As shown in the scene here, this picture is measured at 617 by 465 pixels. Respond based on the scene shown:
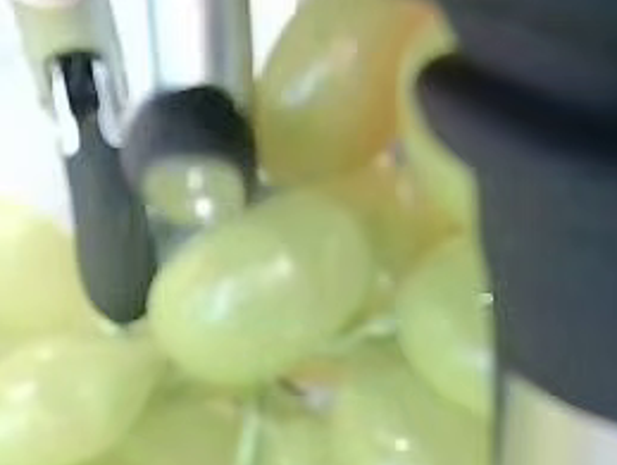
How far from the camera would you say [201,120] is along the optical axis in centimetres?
11.6

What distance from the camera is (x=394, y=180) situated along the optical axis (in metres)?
0.124

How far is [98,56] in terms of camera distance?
4.77 inches

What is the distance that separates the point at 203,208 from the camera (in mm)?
114

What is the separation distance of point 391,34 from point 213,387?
2.40 inches

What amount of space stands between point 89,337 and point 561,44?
0.093m

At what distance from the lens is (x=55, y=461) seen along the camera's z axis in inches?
4.29

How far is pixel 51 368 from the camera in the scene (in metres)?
0.113

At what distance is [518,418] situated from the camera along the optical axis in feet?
0.201

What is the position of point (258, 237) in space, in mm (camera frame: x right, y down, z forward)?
(-7, 1, 108)

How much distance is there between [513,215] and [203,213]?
0.068m

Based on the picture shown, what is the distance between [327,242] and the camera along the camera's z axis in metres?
0.110

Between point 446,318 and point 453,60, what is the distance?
5.4 centimetres

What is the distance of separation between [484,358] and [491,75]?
5.6 cm

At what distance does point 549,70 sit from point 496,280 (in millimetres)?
16

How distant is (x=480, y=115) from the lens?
0.053 meters

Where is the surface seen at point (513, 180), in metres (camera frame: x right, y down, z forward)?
(0.014, -0.003, 0.051)

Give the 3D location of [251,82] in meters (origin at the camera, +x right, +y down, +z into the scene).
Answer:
(-0.010, -0.024, 0.125)
